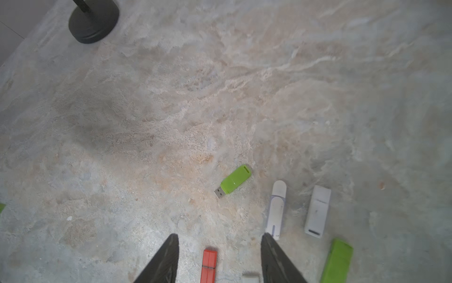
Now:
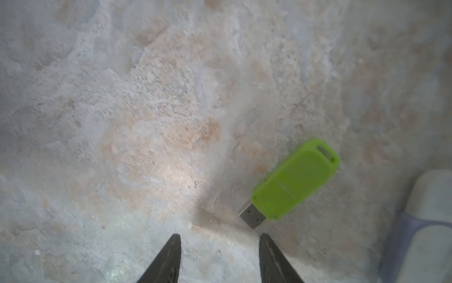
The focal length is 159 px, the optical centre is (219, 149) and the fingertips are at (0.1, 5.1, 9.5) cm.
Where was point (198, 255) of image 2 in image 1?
[188, 218]
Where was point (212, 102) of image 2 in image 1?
[212, 148]
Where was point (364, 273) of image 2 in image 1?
[261, 226]
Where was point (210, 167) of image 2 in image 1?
[206, 172]
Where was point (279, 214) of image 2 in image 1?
[229, 191]
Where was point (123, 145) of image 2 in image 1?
[169, 157]
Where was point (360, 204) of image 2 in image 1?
[258, 193]
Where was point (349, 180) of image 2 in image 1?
[255, 182]
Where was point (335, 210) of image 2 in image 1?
[250, 195]
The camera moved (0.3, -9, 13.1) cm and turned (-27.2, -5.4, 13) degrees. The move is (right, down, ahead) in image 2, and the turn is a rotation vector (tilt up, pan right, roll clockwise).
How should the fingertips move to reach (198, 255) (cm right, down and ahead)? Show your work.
Same point in image 1: (188, 218)
Lens distortion: small
Without the rotation = (188, 218) rotated by (27.2, 5.4, -13) degrees = (212, 142)
Shift in y = 142 − 255 = -113 px
Pixels from centre = 142 − 149 = -7 px
Depth = (focal length × move down − pixels from centre × move ahead) ÷ shift = (159 × (-9) − (-7) × 13.1) ÷ (-113) = (-1431 − (-91.7)) ÷ (-113) = -1339.3 ÷ (-113) = 11.9 cm
Right of the camera ≈ -1.6 cm
Down from the camera ≈ 7.4 cm
From the fingertips = (right, down, depth) − fingertips = (-1.6, 7.4, 11.9) − (0.1, 5.1, 9.5) = (-1.7, 2.3, 2.4) cm
Between the fingers? no
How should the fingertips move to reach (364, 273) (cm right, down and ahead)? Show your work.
Same point in image 1: (261, 226)
Lens distortion: small
Without the rotation = (261, 226) rotated by (27.2, 5.4, -13) degrees = (280, 135)
Shift in y = 135 − 273 = -138 px
Pixels from centre = 135 − 149 = -14 px
Depth = (focal length × move down − pixels from centre × move ahead) ÷ shift = (159 × (-9) − (-14) × 13.1) ÷ (-138) = (-1431 − (-183.4)) ÷ (-138) = -1247.6 ÷ (-138) = 9.0 cm
Right of the camera ≈ 8.2 cm
Down from the camera ≈ 6.6 cm
From the fingertips = (right, down, depth) − fingertips = (8.2, 6.6, 9.0) − (0.1, 5.1, 9.5) = (8.1, 1.5, -0.5) cm
Between the fingers? no
